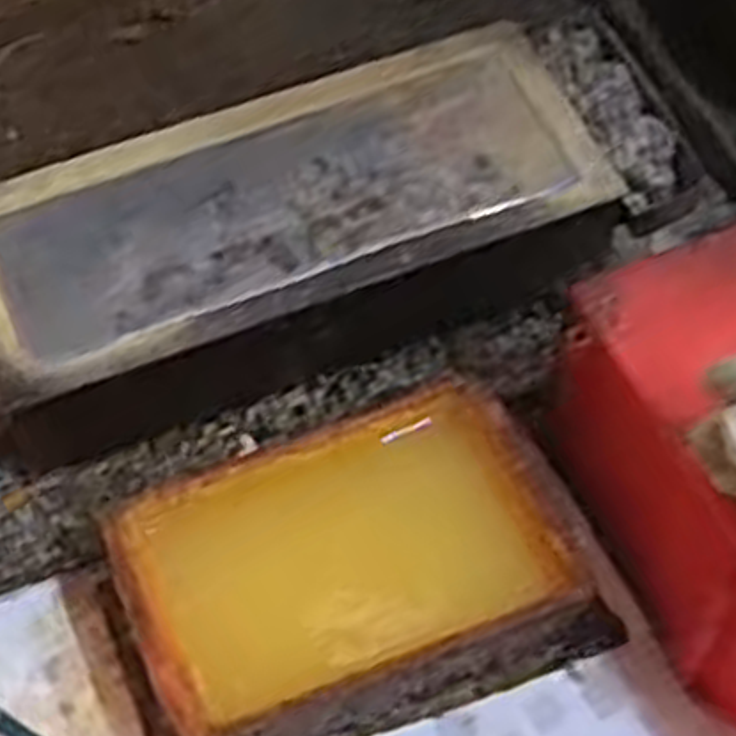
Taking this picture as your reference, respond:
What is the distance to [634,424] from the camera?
630 millimetres

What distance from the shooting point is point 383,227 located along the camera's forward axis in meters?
0.705

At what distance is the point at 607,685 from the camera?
65.5cm

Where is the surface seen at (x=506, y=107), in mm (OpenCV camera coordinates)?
(76, -143, 754)

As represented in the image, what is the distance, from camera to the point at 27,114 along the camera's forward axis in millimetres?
866

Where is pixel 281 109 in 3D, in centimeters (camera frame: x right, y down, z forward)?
(-4.9, -14.4, 76.2)

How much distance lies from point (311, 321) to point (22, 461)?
0.561 ft

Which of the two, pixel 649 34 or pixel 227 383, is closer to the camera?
pixel 227 383

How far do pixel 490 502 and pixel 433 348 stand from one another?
138 millimetres

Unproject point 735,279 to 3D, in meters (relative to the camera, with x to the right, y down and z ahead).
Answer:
(0.174, -0.042, 0.651)

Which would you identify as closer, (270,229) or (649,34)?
(270,229)

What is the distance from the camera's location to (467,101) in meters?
0.747

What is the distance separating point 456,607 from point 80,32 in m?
0.496

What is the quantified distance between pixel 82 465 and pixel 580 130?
1.062 ft

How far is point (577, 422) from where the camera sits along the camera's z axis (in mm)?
667

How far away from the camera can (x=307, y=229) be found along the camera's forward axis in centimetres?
70.4

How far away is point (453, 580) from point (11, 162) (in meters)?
0.414

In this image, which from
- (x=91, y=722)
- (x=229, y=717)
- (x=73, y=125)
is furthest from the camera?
(x=73, y=125)

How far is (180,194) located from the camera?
72.4 cm

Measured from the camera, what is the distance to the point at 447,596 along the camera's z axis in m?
0.618

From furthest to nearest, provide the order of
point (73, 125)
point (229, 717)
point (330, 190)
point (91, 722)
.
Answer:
point (73, 125)
point (330, 190)
point (91, 722)
point (229, 717)

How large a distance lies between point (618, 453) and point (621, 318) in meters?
0.065

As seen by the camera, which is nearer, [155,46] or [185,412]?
[185,412]
